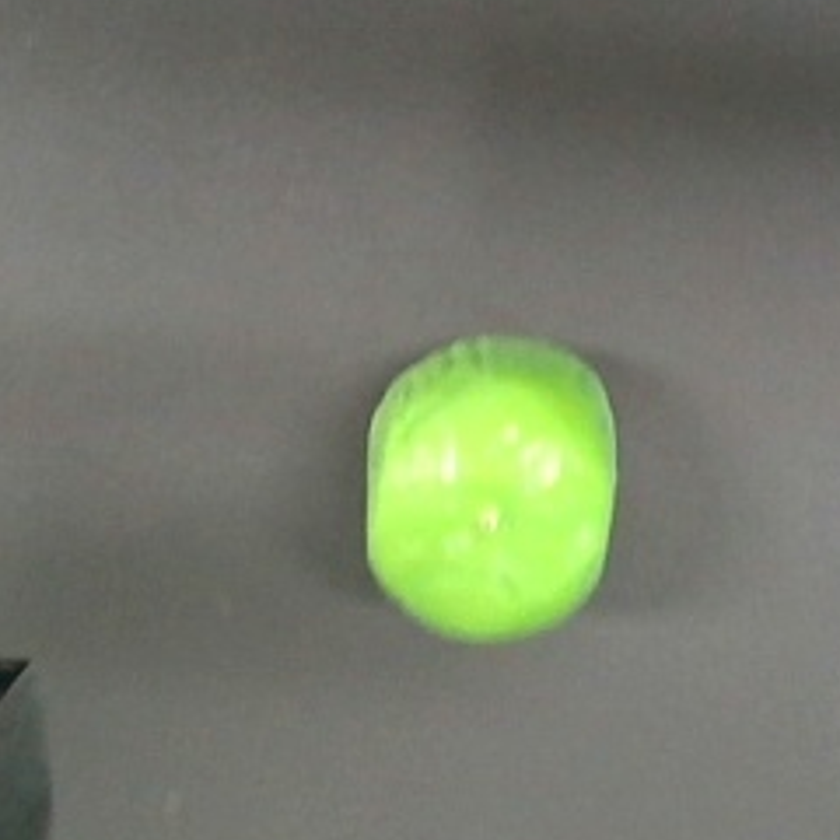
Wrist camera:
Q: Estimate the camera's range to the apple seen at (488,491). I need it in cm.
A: 32.3
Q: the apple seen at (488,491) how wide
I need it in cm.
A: 6.2
